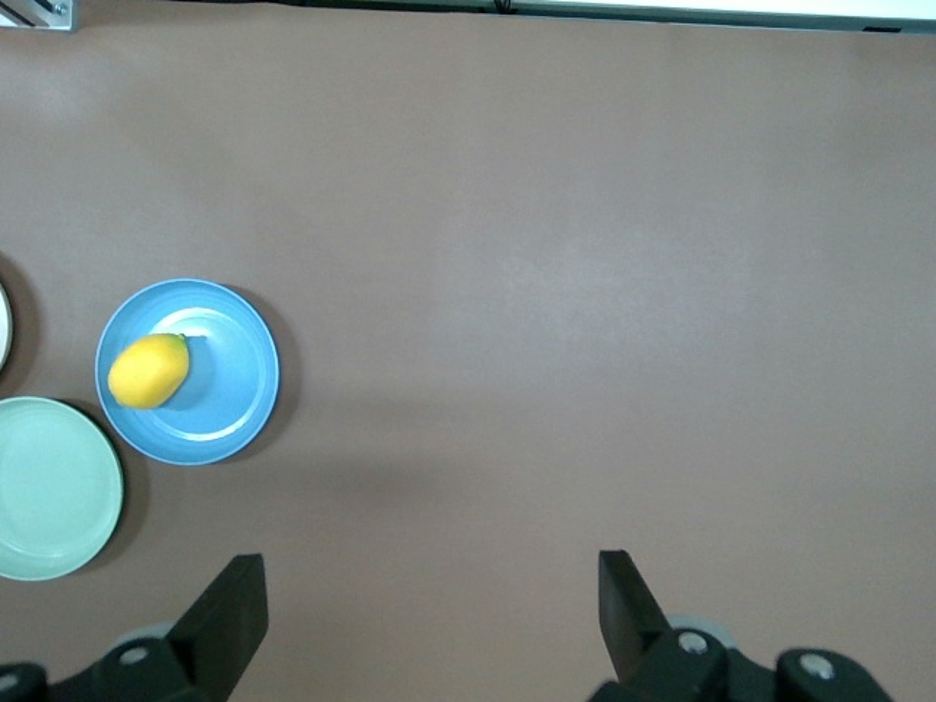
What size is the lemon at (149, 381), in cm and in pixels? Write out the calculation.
Real size ≈ 7.3 cm
Opposite edges: (149, 335), (149, 407)
Size in the image = 407 − 335 = 72 px
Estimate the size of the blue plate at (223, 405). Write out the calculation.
Real size ≈ 19.7 cm
Opposite edges: (187, 280), (187, 464)
Size in the image = 464 − 280 = 184 px
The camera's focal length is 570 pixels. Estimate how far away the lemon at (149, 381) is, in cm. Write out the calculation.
Distance from the camera = focal length × real size / size in the image = 570 × 7.3 / 72 = 57.8 cm
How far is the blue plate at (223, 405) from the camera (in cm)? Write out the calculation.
Distance from the camera = focal length × real size / size in the image = 570 × 19.7 / 184 = 61.0 cm
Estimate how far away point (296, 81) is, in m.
0.611
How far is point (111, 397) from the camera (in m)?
0.606
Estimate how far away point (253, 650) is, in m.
0.138
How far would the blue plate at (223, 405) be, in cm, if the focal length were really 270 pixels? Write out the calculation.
Distance from the camera = focal length × real size / size in the image = 270 × 19.7 / 184 = 28.9 cm
